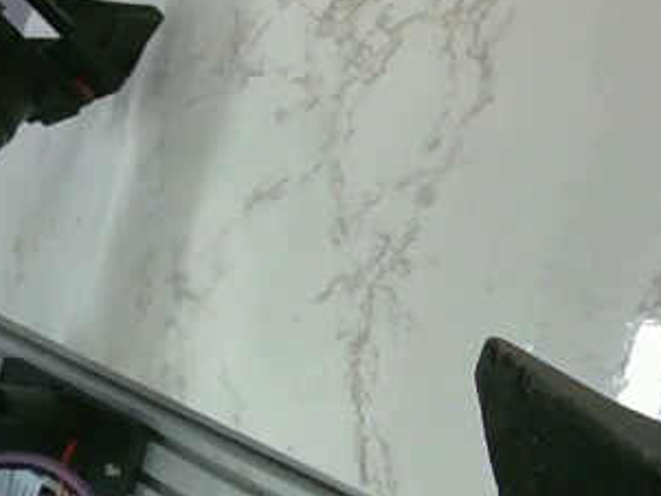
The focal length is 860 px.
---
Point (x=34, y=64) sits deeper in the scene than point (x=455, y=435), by 99 mm.
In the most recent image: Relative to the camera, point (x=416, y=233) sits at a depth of 491 mm.
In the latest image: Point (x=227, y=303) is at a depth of 572 mm.
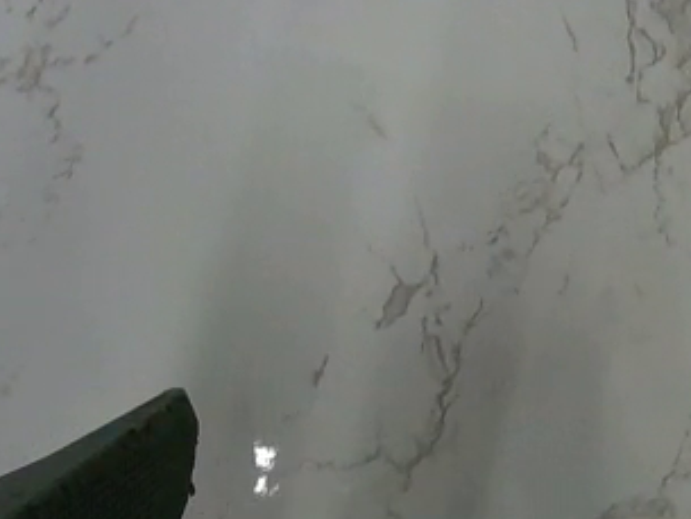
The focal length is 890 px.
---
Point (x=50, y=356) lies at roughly 189 mm from the camera.
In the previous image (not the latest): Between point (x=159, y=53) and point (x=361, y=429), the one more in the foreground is point (x=361, y=429).
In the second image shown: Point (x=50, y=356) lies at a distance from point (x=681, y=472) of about 132 mm.
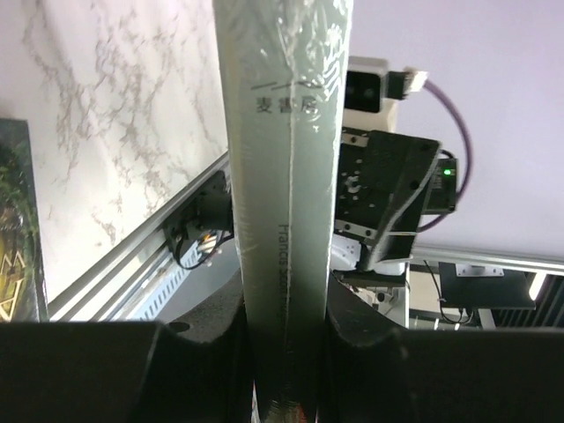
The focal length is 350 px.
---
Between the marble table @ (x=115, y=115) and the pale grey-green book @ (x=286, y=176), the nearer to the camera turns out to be the pale grey-green book.
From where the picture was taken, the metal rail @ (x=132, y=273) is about 441 mm away.
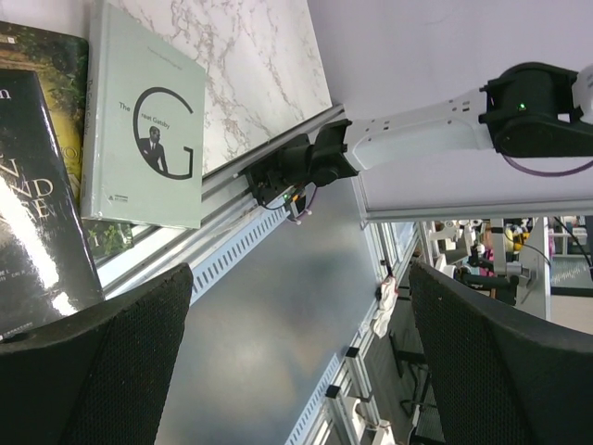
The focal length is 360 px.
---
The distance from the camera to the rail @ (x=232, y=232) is 535 mm.
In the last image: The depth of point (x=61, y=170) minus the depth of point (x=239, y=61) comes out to -248 mm.
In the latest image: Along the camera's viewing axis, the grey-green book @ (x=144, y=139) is 388 mm out.
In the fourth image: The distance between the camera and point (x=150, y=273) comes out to 423 mm.
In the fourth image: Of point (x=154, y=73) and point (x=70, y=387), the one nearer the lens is point (x=70, y=387).
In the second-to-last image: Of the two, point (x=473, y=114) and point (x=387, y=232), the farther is point (x=473, y=114).
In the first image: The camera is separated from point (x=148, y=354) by 613 mm.
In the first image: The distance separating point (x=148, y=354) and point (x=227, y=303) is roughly 85 mm.
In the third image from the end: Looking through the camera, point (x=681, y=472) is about 177 mm away.
